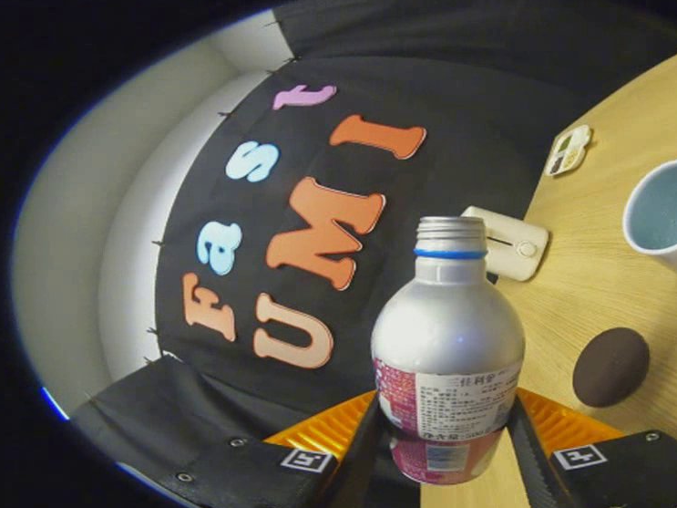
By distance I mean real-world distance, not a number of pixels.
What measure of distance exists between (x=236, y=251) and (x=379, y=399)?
0.980 meters

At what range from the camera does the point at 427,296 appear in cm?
10.2

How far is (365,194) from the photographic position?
82.4cm

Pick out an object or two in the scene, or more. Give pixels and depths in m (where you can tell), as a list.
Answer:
- bottle (447, 350): 0.089 m
- pale wall panel (72, 250)
- round dark brown coaster (610, 367): 0.178 m
- small cream box (514, 250): 0.432 m

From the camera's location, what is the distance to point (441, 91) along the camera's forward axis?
2.319 ft

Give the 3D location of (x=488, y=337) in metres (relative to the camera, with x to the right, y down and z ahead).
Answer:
(0.050, 0.033, 0.088)

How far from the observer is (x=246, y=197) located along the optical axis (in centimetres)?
97.4

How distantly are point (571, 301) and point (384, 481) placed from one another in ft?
3.244

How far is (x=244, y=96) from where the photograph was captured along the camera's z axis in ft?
3.154

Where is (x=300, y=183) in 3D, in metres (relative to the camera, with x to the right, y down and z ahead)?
(-0.126, -0.242, 0.888)

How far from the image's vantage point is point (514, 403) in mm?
100

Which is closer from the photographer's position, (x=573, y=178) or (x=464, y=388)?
(x=464, y=388)

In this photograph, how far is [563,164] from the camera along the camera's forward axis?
42.5 cm

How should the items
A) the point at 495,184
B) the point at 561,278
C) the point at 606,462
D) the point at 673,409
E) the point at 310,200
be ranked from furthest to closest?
the point at 310,200, the point at 495,184, the point at 561,278, the point at 673,409, the point at 606,462

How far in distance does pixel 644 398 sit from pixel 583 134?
525 mm

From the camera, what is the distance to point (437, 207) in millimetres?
763

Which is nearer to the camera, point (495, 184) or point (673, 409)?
point (673, 409)

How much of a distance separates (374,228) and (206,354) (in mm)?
960
